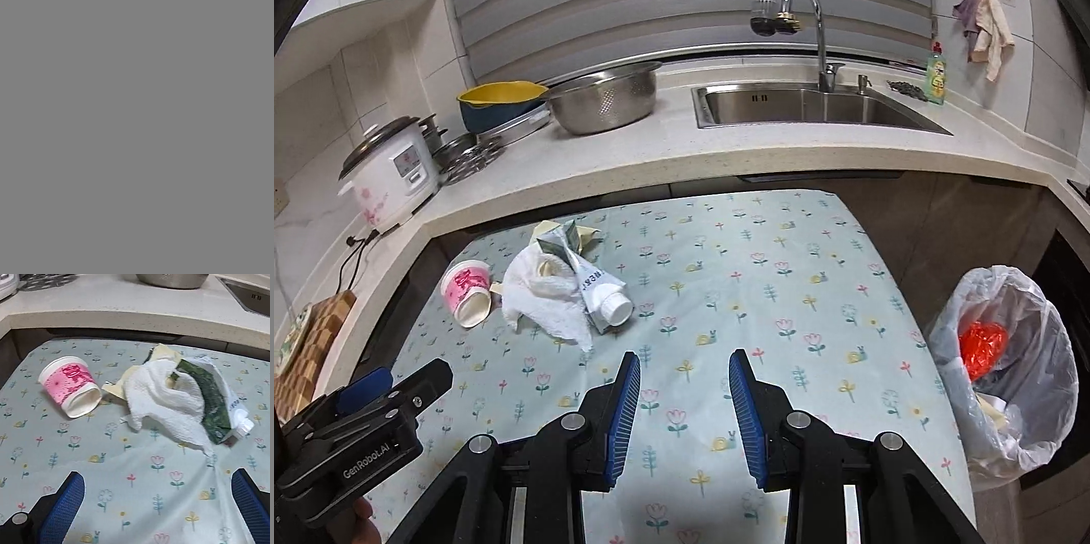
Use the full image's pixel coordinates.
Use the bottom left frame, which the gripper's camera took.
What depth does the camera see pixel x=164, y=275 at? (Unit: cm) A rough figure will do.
51 cm
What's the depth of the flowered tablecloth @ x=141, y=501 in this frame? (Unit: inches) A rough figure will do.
9 in
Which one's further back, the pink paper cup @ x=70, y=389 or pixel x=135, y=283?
pixel x=135, y=283
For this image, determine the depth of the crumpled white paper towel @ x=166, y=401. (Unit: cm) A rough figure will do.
29 cm
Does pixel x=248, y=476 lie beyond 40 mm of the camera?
yes
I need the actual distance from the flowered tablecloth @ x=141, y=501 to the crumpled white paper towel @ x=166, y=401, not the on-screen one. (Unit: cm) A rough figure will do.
13 cm
